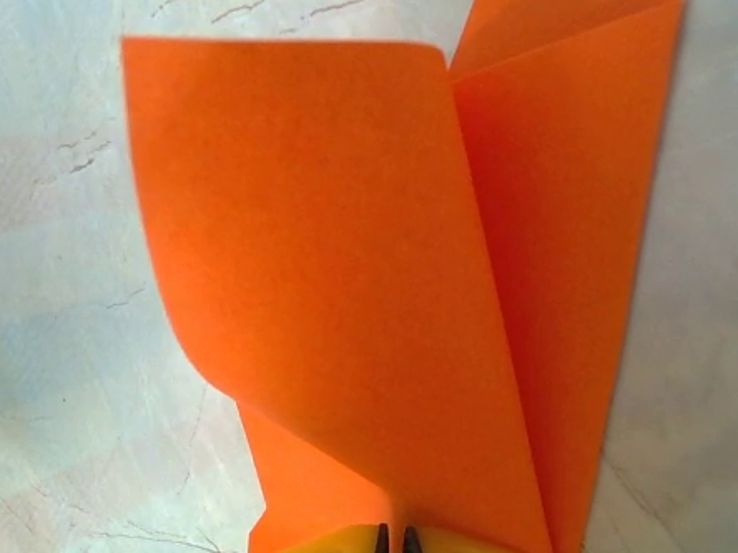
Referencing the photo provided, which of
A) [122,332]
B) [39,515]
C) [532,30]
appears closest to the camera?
[532,30]

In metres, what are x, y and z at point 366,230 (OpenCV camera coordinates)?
(0.000, -0.005, 0.067)

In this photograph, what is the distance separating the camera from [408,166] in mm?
65

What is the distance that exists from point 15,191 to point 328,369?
0.11 m

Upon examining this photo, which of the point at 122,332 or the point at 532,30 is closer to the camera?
the point at 532,30

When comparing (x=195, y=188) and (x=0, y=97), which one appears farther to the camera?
(x=0, y=97)

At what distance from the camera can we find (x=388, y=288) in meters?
0.07

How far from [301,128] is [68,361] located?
4.49 inches

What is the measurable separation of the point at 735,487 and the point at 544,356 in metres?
0.02

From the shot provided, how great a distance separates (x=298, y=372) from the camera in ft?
0.24

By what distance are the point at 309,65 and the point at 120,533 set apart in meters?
0.14

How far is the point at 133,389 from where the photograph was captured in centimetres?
13.5

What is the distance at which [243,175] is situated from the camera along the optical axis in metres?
0.07

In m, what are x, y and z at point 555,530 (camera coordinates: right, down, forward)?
(0.022, 0.029, 0.073)

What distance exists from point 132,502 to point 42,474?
0.05 m

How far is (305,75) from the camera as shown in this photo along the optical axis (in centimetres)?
6.3

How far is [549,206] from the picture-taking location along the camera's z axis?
0.211 ft

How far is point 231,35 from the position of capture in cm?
9.0

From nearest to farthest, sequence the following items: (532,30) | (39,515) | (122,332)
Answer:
(532,30), (122,332), (39,515)

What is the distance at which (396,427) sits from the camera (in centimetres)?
7.4

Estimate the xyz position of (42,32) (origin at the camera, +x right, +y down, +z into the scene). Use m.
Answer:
(-0.060, -0.045, 0.123)

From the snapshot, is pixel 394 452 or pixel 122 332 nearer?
pixel 394 452
